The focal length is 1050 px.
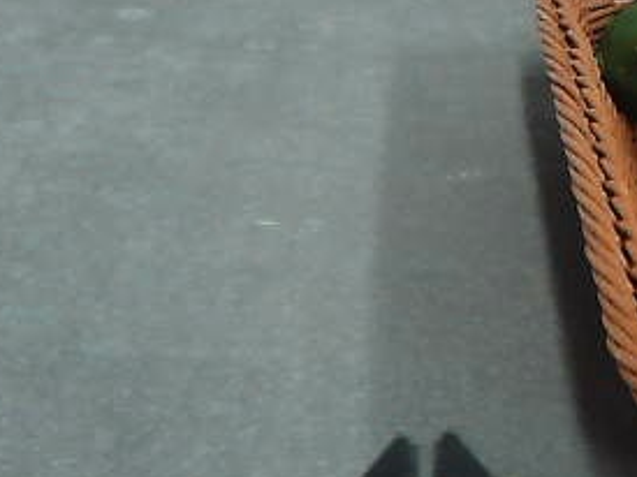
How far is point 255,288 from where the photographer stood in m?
0.345

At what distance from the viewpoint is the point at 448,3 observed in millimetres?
548

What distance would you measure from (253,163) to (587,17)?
0.492 ft

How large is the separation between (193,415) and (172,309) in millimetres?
49

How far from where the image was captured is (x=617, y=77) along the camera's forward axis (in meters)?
0.401

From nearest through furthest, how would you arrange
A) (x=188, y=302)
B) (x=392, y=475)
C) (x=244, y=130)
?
(x=392, y=475), (x=188, y=302), (x=244, y=130)

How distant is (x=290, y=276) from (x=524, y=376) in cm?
8.7

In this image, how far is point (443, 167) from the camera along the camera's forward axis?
40.7cm

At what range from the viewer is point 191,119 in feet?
1.448

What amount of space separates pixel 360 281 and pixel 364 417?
64 millimetres

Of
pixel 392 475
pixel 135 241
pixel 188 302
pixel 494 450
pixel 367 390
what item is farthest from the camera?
pixel 135 241

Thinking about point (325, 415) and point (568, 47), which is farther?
point (568, 47)

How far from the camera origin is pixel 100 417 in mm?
298

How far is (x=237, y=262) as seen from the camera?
35.8 centimetres

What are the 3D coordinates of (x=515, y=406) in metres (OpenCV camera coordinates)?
(0.056, 0.048, 0.296)

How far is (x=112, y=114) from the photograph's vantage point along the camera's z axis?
1.462ft

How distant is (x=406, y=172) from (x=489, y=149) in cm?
3.9

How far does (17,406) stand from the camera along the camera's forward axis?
0.303 m

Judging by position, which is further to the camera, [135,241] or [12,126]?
[12,126]

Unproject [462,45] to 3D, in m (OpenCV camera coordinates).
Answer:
(0.069, -0.094, 0.503)

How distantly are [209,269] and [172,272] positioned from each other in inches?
0.47

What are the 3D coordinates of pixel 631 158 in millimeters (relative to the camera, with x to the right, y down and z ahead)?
(112, -29, 368)
